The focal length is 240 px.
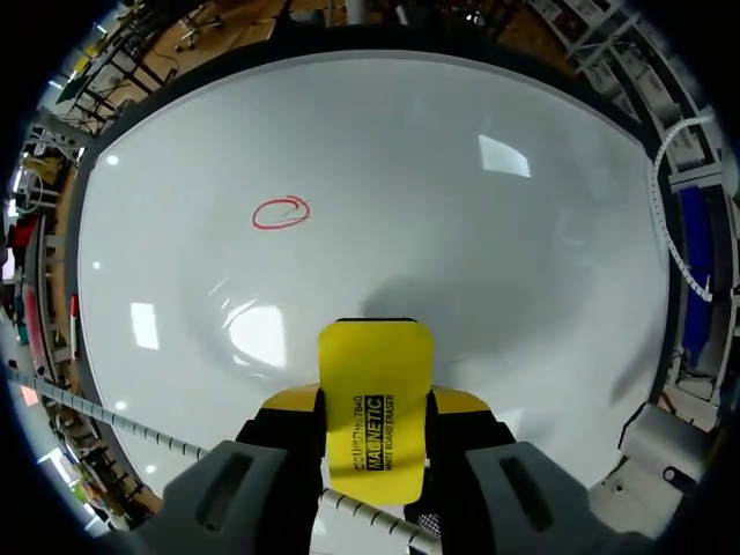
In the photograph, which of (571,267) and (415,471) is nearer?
(415,471)

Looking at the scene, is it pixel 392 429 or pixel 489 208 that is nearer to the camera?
pixel 392 429

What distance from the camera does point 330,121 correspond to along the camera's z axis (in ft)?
0.478

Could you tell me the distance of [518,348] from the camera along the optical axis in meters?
0.154

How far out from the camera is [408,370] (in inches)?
3.54

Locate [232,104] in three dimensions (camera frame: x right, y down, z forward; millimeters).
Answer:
(-126, -157, 143)

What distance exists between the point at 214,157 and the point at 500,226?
22.5 cm

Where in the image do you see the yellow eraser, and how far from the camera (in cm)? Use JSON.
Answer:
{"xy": [376, 382], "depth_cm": 8.9}

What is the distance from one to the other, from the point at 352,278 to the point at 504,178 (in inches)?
5.17

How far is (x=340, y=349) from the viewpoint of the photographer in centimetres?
9.0

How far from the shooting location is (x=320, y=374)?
0.089 metres

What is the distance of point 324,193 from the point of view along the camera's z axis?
0.148m

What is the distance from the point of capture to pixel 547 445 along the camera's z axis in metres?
0.160

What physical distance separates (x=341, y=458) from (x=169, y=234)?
0.679 ft

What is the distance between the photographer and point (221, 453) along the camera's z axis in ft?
0.142

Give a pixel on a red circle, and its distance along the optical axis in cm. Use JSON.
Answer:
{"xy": [282, 213], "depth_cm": 14.8}

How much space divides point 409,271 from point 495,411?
131 mm

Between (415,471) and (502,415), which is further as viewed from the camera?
(502,415)

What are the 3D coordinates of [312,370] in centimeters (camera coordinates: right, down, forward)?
(-4.2, 5.9, 15.3)
